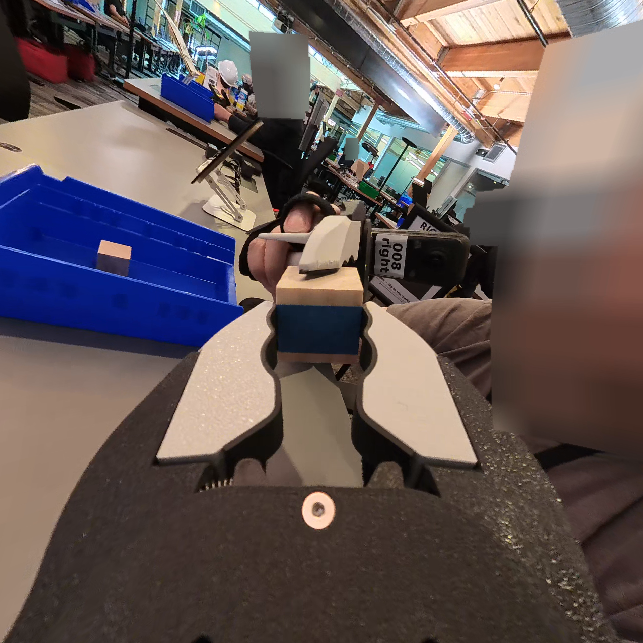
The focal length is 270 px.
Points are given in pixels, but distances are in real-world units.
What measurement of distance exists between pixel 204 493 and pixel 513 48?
20.172ft

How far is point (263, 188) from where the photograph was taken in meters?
1.489

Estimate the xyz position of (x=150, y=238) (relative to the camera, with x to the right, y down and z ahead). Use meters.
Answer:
(-0.293, -0.143, 0.463)

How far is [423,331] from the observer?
1.402 ft

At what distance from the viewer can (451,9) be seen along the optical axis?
11.353 ft

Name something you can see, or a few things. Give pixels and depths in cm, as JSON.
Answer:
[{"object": "bins", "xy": [115, 306], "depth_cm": 32.0}, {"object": "tabletop", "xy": [69, 400], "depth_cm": 27.4}]

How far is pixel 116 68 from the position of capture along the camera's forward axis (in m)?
4.563

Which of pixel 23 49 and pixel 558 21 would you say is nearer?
pixel 23 49

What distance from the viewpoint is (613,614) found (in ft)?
0.682

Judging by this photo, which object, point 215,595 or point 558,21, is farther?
point 558,21

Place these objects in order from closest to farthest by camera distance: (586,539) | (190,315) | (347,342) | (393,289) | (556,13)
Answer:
(347,342) → (586,539) → (190,315) → (393,289) → (556,13)

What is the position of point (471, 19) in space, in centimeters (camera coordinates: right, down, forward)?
(223.2, -451.2, 402.7)

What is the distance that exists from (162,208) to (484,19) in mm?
5838

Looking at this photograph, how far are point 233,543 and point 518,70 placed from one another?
5.720m

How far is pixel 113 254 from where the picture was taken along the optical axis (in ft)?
1.322

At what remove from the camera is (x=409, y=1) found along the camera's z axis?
4.314 metres

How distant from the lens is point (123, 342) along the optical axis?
1.156 ft

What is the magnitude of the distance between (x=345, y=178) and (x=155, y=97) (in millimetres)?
3436
